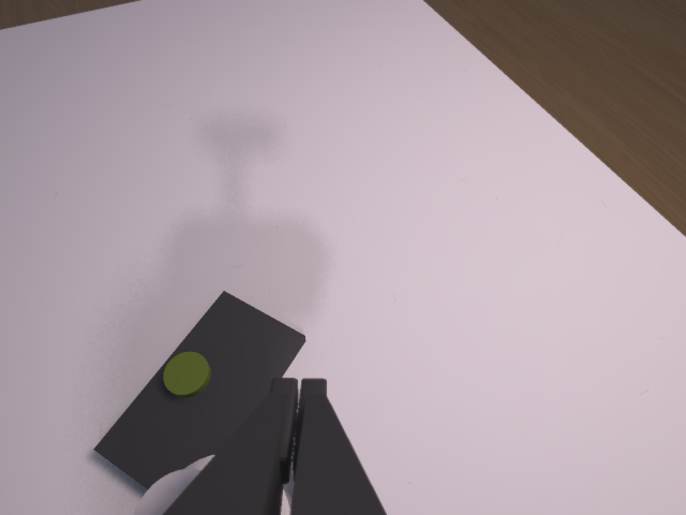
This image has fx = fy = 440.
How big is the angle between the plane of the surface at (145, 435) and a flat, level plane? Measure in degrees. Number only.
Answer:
0
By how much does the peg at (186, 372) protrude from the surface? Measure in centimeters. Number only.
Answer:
0.7
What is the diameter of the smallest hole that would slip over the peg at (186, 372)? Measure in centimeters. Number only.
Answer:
3.1
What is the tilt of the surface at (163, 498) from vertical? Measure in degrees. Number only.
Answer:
90
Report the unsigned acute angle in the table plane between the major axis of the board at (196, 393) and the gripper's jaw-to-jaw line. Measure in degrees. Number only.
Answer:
61
